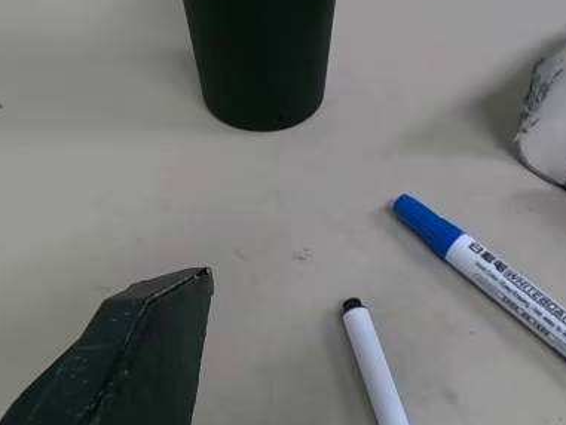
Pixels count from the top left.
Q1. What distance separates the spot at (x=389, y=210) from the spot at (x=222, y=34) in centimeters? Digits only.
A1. 8.7

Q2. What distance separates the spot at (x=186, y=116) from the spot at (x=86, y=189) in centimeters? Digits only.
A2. 5.1

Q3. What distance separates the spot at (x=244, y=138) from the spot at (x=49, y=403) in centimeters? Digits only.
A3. 18.0

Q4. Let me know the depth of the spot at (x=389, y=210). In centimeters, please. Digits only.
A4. 21.5

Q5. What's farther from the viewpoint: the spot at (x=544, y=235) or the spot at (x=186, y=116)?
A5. spot at (x=186, y=116)

